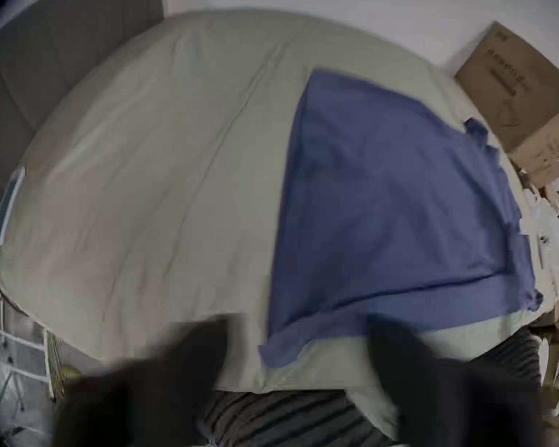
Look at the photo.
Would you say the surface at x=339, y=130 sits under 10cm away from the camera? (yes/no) no
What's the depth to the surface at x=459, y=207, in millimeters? about 262mm
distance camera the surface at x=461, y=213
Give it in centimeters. about 25.6cm
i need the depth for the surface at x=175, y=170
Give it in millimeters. about 228mm
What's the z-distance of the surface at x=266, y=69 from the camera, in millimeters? about 338mm
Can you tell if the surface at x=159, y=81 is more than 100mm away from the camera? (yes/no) yes
